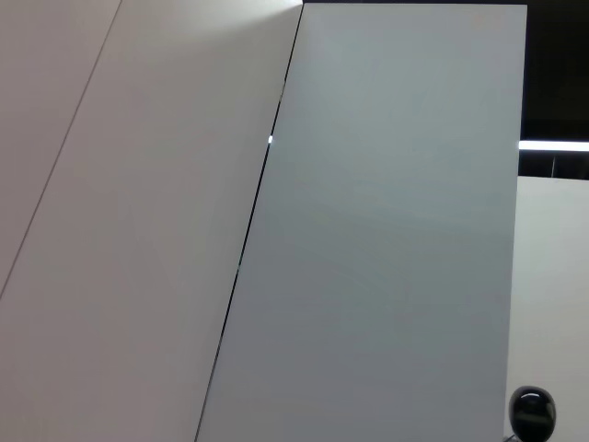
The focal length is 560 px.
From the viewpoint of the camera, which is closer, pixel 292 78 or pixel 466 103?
pixel 466 103

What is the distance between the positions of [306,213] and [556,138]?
3.368m

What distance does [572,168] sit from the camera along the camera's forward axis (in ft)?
11.618

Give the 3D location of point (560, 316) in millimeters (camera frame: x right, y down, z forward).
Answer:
(1284, 439, 2670)

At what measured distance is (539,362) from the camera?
8.524ft

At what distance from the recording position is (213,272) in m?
0.798

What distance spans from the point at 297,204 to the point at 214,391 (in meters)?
0.315

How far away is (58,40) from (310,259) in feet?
1.568

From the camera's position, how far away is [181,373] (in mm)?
737

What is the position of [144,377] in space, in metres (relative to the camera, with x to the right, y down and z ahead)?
(-0.168, 0.180, 0.658)

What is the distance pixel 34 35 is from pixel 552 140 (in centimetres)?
376.0

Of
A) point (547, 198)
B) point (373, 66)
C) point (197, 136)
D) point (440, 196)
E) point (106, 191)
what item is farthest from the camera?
point (547, 198)

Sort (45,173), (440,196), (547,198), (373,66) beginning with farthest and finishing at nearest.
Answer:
(547,198)
(373,66)
(440,196)
(45,173)

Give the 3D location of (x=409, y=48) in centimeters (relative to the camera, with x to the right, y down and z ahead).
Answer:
(21.5, -31.2, 100.5)

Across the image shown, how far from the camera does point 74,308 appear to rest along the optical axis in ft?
1.796

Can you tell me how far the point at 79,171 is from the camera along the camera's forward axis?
1.781 ft

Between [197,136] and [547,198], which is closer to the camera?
[197,136]

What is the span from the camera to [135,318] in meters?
0.637

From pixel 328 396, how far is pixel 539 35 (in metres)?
2.970

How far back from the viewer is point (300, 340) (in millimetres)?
803

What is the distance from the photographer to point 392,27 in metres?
1.036

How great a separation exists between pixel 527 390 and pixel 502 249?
149.2cm

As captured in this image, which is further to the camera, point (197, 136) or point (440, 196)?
point (440, 196)
